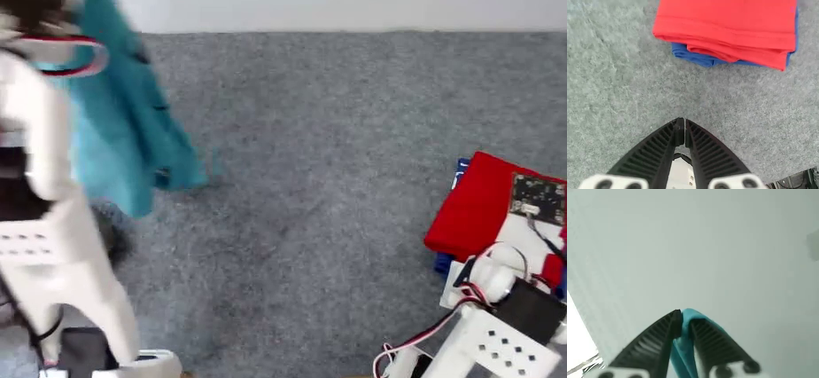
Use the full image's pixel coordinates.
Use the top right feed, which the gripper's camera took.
Q: What's the distance to the surface at [666, 127] from the camera position? [m] Answer in JSON.
A: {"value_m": 0.120}
Q: Distance from camera: which is greater, the surface at [650, 15] or the surface at [663, 137]? Answer in JSON.
A: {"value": "surface at [650, 15]"}
Q: Guess how far the folded blue shirt at [697, 59] is from the lens. [m] Answer in JSON.
A: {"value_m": 0.217}
Q: I'd like to know the distance between the surface at [578, 54] and the folded blue shirt at [697, 59]. [m] Answer in JSON.
A: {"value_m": 0.147}
Q: Checking: how far is the surface at [607, 155] from my camera right now? [m] Answer in JSON.
A: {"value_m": 0.239}
Q: If I'm looking through this camera, how far away is the surface at [762, 115]? [m] Answer in JSON.
A: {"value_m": 0.242}
